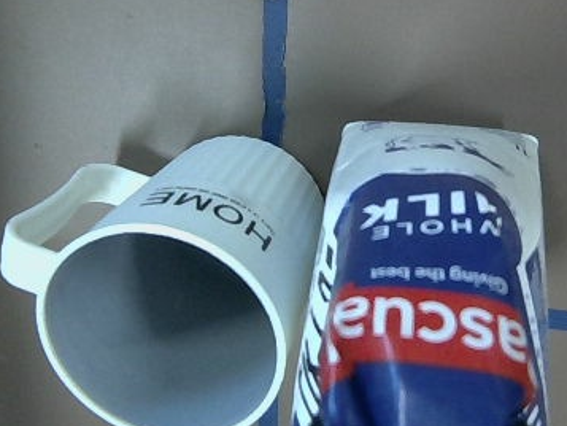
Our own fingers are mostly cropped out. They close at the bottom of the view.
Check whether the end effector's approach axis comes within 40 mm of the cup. No.
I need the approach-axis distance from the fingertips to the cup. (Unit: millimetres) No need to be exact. Approx. 134 mm.
